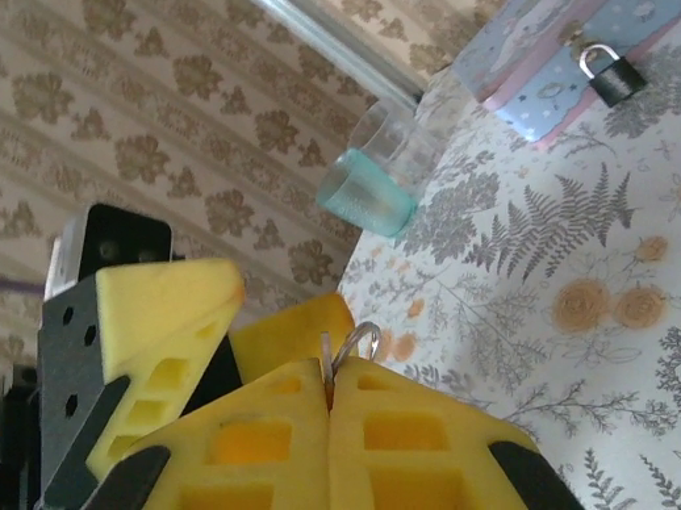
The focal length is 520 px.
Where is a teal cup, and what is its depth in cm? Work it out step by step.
Location: (358, 191)
Edges: (328, 170), (406, 222)
Size in the image = √((406 - 328)² + (222 - 170)²) = 94 px
True size ≈ 11.1 cm
Distance from the camera = focal length · true size / size in the image = 520 · 11.1 / 94 = 61.4 cm
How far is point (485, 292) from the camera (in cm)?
42.2
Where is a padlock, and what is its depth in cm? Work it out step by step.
Location: (617, 82)
Edges: (585, 48), (629, 96)
Size in the image = √((629 - 585)² + (96 - 48)²) = 65 px
True size ≈ 5.3 cm
Distance from the camera = focal length · true size / size in the image = 520 · 5.3 / 65 = 42.4 cm
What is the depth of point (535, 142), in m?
0.478
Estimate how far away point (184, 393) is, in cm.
13.6
